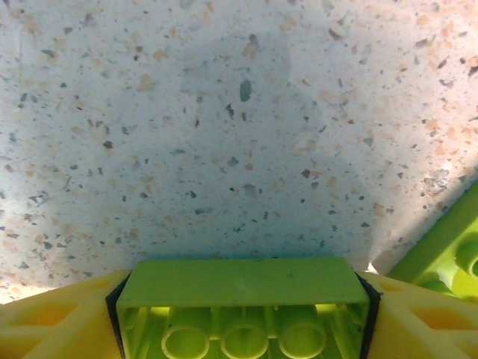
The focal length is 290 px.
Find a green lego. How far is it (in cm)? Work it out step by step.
Location: (214, 308)
Edge pixels: (116, 308), (368, 308)
Size in pixels = 368 − 116 = 252 px
Physical size ≈ 6.6 cm
Distance from the camera = focal length × physical size / size in pixels = 290 × 6.6 / 252 = 7.6 cm
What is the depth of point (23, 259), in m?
0.093
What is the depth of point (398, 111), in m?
0.080
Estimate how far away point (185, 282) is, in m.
0.078
